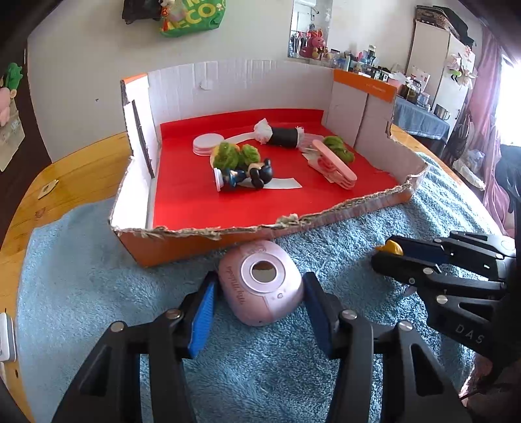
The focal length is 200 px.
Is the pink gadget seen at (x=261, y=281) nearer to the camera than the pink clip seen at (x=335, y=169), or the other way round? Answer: Should be the pink gadget.
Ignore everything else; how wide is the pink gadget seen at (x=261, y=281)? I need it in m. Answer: Around 0.04 m across.
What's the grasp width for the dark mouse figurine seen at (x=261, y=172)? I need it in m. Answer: It's about 0.02 m across.
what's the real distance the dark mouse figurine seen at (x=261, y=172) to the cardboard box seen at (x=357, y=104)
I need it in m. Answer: Around 0.19 m, point to point.
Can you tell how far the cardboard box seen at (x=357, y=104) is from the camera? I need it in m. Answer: Approximately 0.22 m.
